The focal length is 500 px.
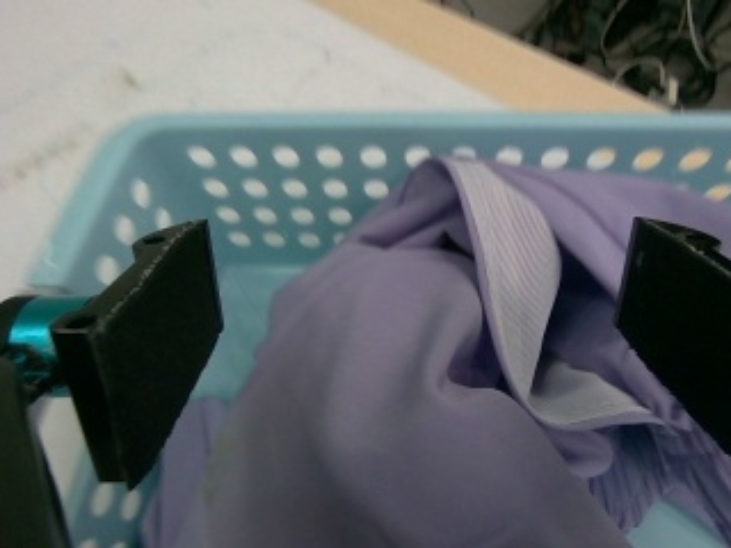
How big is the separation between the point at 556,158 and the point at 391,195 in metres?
0.056

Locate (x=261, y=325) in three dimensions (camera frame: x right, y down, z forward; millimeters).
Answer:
(-45, 22, 216)

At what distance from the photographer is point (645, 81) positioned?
1.235 meters

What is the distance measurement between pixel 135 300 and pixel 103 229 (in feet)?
0.310

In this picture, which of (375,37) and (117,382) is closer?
(117,382)

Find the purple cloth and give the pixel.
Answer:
[398, 377]

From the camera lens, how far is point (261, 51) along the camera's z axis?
31.6cm

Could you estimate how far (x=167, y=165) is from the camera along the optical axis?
17.6 cm

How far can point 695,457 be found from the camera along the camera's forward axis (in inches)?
6.45

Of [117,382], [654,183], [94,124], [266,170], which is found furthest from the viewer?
[94,124]

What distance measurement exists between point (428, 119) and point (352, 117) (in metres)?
0.024

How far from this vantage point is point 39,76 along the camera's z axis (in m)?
0.319

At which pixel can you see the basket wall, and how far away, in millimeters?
(284, 160), 176 millimeters

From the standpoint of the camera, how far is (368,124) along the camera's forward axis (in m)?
0.160

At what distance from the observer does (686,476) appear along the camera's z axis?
16.7cm

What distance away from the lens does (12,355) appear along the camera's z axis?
7.3cm

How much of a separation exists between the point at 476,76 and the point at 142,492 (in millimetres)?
275

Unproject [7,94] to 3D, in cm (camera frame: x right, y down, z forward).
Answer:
(-22.2, -11.1, 31.2)

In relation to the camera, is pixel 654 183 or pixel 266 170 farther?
pixel 266 170
